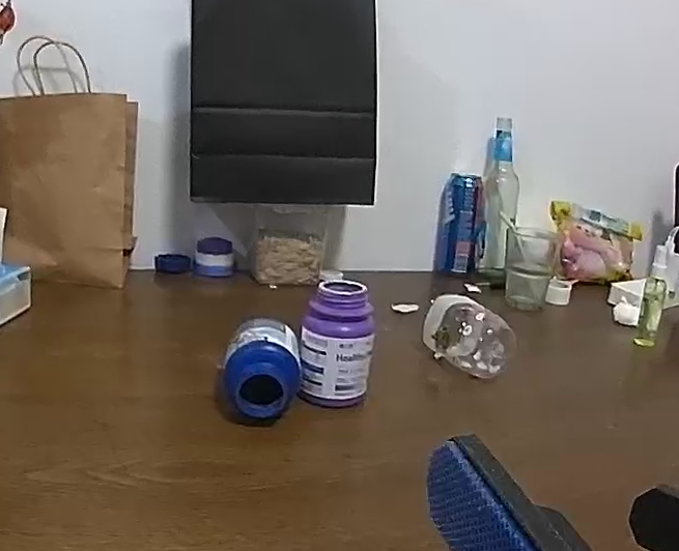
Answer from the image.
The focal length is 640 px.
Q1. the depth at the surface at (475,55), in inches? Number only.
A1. 40.5

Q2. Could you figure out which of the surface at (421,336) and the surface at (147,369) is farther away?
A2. surface at (421,336)

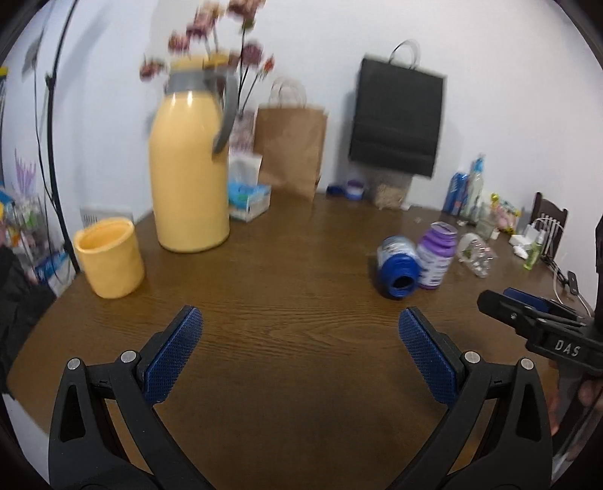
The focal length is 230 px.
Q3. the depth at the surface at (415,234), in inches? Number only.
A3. 20.9

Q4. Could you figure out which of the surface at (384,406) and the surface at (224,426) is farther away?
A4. surface at (384,406)

